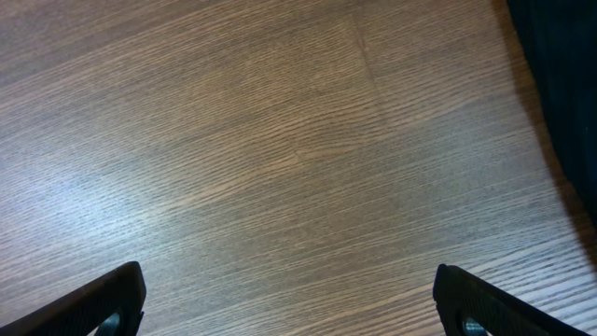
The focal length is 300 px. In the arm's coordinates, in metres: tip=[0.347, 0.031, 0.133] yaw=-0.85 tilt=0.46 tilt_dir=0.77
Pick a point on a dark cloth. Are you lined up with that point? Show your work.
Dark cloth: pixel (554, 22)
Going straight down, the gripper lands at: (300, 217)
Gap right in the picture ≈ 0.184 m
Gap up in the picture ≈ 0.146 m
Picture right, in the arm's axes = (cos(yaw), sin(yaw)) = (cos(-0.85), sin(-0.85)) = (0.660, -0.751)
Picture up, in the arm's axes = (-sin(yaw), cos(yaw)) = (0.751, 0.660)
Move = gap right × picture right + gap up × picture up = 0.184 × (0.660, -0.751) + 0.146 × (0.751, 0.660) = (0.231, -0.042) m
Target = tip + move = (0.347, 0.031) + (0.231, -0.042) = (0.578, -0.011) m
Length of the move = √(0.231² + (-0.042)²) = 0.235 m
Lined up (within 0.02 m)? 0.235 ≥ 0.02, so no
